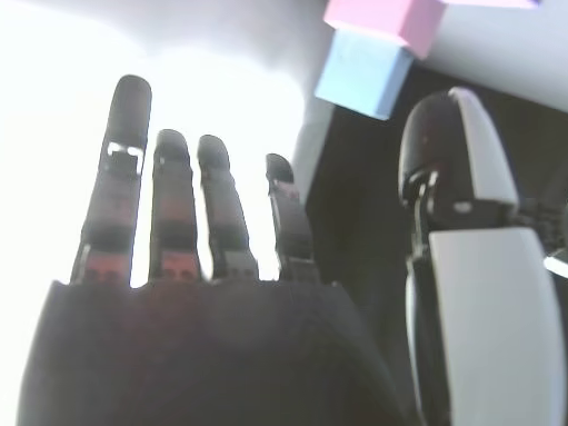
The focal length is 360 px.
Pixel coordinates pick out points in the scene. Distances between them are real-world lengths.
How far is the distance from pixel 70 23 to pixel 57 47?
0.069 ft

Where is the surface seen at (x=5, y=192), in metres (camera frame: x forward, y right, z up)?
(0.300, -0.240, 0.018)

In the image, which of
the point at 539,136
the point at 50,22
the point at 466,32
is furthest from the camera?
the point at 539,136

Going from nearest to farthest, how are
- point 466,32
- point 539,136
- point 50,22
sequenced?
point 50,22, point 466,32, point 539,136

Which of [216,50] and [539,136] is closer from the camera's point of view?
[216,50]

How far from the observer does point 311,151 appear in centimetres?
64.2

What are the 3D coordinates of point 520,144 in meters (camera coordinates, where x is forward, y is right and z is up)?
(0.655, 0.448, 0.131)

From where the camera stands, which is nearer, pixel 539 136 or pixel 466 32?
pixel 466 32

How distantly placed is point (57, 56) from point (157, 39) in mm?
87

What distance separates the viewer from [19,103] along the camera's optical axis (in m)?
0.278

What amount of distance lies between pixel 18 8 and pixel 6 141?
0.330ft

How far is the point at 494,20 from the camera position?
12.24 inches

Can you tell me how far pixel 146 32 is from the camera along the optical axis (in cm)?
31.9

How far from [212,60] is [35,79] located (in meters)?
0.168

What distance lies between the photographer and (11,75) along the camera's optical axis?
26.6 cm

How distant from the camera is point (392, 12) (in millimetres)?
223

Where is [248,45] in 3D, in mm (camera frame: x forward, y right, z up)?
(407, -40, 188)

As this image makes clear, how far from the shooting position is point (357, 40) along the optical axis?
0.267 m

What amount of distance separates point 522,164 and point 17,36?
0.761 metres

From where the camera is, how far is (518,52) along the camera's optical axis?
378 millimetres

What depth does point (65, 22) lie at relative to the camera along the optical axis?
27.5cm

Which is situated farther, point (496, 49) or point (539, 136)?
point (539, 136)

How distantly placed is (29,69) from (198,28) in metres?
0.153
